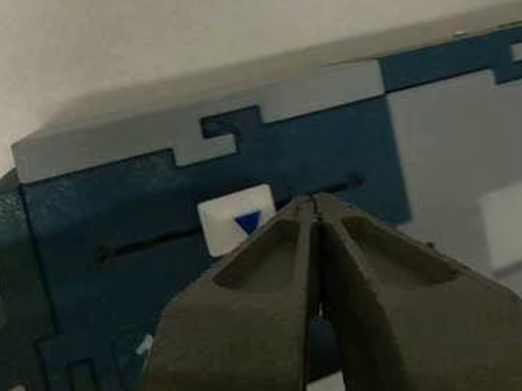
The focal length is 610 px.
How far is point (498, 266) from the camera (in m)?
0.18
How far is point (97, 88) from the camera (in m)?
0.23
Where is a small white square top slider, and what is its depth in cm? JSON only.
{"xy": [237, 212], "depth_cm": 15.4}
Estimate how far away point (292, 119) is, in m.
0.16
